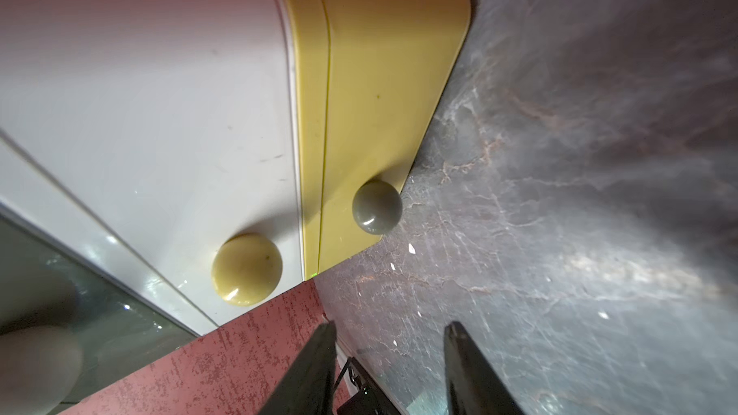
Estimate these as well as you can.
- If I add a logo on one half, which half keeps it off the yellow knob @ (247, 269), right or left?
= right
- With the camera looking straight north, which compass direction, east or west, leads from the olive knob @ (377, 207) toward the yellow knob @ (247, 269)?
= west
